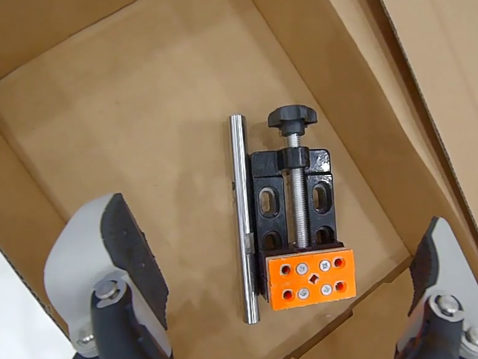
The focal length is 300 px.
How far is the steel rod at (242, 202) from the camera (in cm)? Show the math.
Physical span ≈ 15.0 cm
Edges: (235, 115), (252, 324)
Apparent span = sqrt((252 - 235)^2 + (324 - 115)^2) = 210 px
Distance = focal length * physical span / apparent span = 300 * 15.0 / 210 = 21.4 cm
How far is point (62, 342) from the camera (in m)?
0.200
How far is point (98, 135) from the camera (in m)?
0.200
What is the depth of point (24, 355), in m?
0.194
